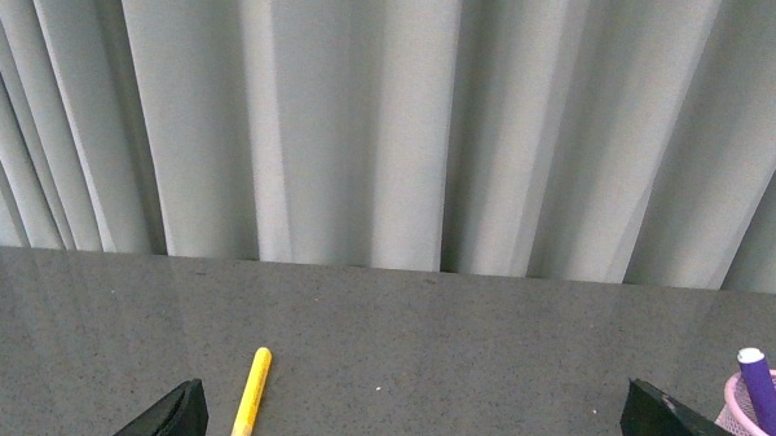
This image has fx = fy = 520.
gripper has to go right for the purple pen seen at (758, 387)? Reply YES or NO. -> YES.
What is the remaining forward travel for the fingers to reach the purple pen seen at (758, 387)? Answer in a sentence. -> Depth-wise, along the approach, the purple pen seen at (758, 387) lies in front of the fingers by 0.182 m.
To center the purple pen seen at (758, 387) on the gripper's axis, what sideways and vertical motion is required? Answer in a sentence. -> To center the purple pen seen at (758, 387) on the tool axis, the gripper moves 0.252 m to the right and 0.153 m down.
